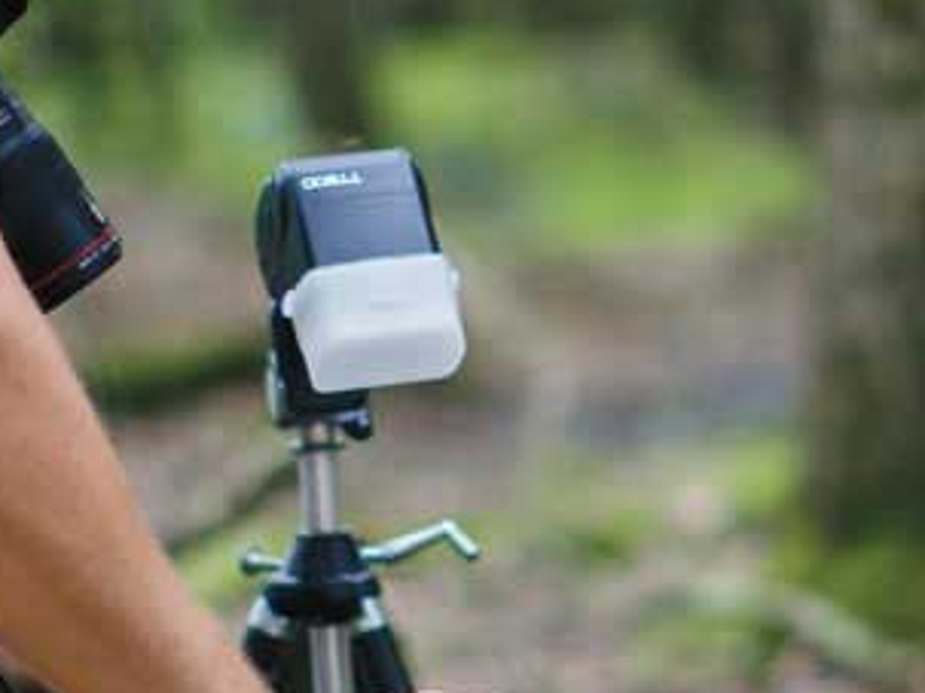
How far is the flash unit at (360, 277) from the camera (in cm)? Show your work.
Opposite edges: (360, 150), (360, 439)
True span ≈ 22.0 cm
Span in pixels = 439 - 150 = 289 px
Focal length ≈ 2580 px
Distance = focal length × true span / span in pixels = 2580 × 22.0 / 289 = 196.4 cm
